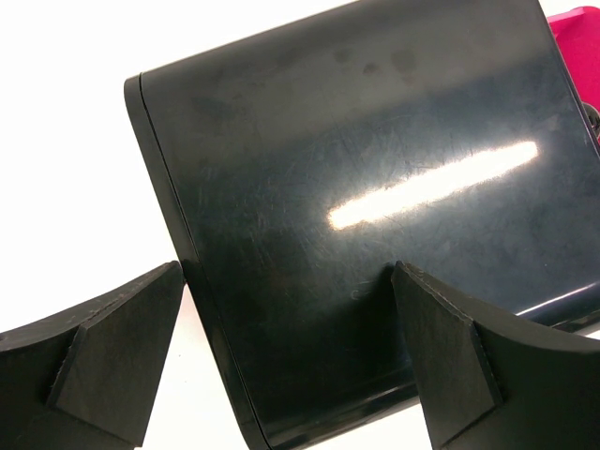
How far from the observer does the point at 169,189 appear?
0.491 ft

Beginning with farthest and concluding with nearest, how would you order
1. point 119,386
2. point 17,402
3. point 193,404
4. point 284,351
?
1. point 193,404
2. point 284,351
3. point 119,386
4. point 17,402

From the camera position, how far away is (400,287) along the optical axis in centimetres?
14.0

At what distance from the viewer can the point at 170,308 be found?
0.137 metres

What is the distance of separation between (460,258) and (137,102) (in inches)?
5.91

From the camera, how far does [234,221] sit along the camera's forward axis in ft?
0.491

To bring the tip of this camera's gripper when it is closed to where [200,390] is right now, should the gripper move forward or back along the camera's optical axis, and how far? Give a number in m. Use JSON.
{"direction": "forward", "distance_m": 0.175}

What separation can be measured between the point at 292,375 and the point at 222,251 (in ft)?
0.189

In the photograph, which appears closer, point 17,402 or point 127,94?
point 17,402

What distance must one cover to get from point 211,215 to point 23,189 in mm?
287

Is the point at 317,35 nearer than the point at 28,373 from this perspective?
No

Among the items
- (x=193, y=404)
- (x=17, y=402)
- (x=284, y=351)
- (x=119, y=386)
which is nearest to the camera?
(x=17, y=402)

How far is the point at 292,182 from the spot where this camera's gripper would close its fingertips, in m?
0.036

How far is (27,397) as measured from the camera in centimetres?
6.7

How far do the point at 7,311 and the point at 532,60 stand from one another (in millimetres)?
428

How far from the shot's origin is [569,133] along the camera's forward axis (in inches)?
6.28

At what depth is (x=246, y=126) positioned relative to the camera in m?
0.153

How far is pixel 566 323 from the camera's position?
0.516 ft

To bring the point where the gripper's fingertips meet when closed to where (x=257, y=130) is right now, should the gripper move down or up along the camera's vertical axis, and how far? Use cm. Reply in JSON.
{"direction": "up", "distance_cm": 5.8}

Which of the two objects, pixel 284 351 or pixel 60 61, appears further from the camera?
pixel 60 61

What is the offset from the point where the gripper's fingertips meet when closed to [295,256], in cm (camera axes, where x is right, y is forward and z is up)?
(0.4, 0.1, 0.6)

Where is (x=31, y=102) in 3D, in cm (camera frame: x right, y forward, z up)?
(-25.4, 33.9, 11.4)

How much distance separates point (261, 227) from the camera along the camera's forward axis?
15.0 cm

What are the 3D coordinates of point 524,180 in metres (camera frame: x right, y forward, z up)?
(0.095, 0.157, 0.019)

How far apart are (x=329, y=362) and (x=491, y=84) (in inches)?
5.40

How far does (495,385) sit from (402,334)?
80 mm

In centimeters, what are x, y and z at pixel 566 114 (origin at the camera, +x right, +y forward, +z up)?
(11.6, 16.0, 4.9)
